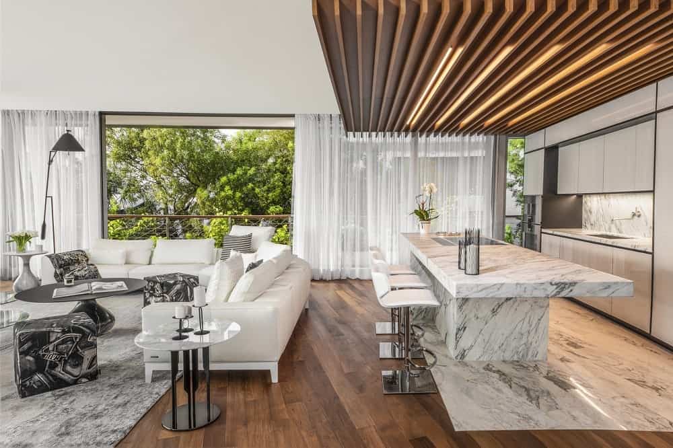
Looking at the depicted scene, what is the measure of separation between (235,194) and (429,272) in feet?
26.0

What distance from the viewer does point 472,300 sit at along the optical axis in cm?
353

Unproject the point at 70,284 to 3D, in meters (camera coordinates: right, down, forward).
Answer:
(-2.56, 0.59, 4.18)

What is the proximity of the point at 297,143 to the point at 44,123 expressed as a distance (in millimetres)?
3950

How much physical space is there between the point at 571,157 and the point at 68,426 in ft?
19.9

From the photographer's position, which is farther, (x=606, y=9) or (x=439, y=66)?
(x=439, y=66)

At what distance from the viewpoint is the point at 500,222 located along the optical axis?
732 centimetres

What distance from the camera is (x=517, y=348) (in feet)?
11.6

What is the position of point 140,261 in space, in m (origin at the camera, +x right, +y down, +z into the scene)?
(-2.70, 0.52, 6.00)

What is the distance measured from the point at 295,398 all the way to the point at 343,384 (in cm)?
39

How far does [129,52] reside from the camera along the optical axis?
13.6ft

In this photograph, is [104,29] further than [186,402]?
Yes

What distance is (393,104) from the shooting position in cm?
475

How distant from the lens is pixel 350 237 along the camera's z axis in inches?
282

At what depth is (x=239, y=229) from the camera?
20.5 feet

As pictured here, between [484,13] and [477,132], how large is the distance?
14.0 feet

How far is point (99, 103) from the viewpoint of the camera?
622 cm

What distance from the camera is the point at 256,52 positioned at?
4.19m

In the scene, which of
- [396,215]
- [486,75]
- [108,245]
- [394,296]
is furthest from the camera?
[396,215]

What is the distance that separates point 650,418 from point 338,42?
10.2 feet

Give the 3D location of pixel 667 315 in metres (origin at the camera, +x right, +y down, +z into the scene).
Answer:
(2.90, 0.80, 3.80)

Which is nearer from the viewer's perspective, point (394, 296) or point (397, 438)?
point (397, 438)

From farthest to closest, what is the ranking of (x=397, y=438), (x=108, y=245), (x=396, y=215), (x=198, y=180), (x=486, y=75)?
(x=198, y=180)
(x=396, y=215)
(x=108, y=245)
(x=486, y=75)
(x=397, y=438)
